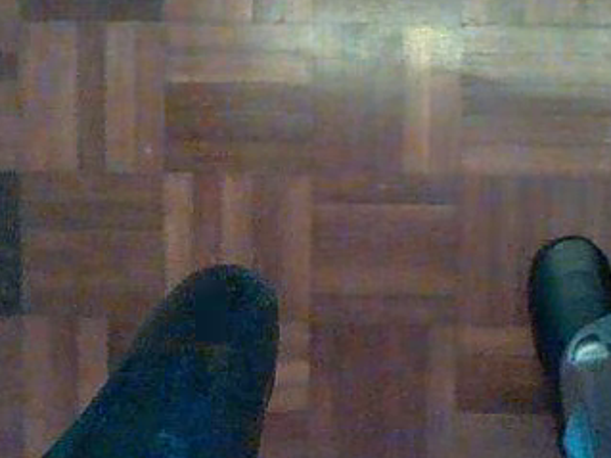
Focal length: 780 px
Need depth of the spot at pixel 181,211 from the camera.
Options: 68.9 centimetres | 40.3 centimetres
68.9 centimetres
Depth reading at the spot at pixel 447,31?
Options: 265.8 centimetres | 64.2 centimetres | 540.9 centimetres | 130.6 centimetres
64.2 centimetres
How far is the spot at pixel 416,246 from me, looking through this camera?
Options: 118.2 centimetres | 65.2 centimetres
65.2 centimetres
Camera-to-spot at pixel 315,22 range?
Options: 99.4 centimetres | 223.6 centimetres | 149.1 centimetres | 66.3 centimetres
66.3 centimetres
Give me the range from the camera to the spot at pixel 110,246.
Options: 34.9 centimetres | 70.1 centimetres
70.1 centimetres
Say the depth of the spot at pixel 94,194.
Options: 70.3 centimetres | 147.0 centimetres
70.3 centimetres
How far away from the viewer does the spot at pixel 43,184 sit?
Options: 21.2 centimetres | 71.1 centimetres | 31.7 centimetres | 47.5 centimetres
71.1 centimetres
